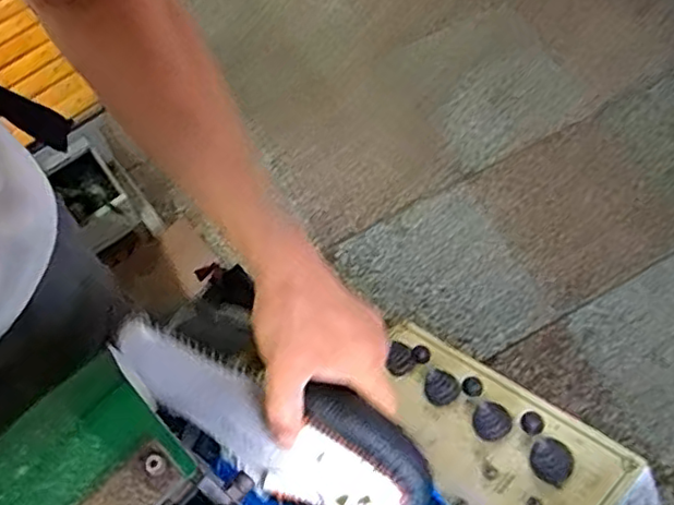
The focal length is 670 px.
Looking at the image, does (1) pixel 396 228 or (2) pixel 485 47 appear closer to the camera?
(1) pixel 396 228

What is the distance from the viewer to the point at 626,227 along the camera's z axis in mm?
1606

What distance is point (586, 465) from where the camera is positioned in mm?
643

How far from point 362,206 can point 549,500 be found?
1031 mm

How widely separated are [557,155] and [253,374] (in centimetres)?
137.9

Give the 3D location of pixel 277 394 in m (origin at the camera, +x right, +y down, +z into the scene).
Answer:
(-0.039, 0.092, 0.434)

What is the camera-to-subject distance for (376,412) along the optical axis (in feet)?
1.508

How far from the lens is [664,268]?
5.157ft

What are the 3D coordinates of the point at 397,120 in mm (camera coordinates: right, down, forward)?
(149, -327, 1654)

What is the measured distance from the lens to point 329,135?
1.638m

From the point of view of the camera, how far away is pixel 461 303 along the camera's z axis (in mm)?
1524

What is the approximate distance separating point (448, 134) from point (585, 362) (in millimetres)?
618

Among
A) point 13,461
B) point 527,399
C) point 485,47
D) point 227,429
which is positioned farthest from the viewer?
point 485,47

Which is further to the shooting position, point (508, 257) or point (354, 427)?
point (508, 257)

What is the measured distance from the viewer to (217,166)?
44.7 centimetres

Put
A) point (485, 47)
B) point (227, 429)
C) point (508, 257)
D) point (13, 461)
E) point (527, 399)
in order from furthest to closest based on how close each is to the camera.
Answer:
point (485, 47)
point (508, 257)
point (527, 399)
point (227, 429)
point (13, 461)

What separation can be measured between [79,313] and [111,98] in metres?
0.384

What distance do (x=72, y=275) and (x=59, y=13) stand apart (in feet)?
1.333

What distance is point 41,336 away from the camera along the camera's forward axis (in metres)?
0.733

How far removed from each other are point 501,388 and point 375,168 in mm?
951

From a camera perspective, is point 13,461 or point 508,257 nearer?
point 13,461

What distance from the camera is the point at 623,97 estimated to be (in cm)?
168.8

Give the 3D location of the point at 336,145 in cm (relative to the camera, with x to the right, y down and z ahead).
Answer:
(-0.2, -26.2, 163.1)
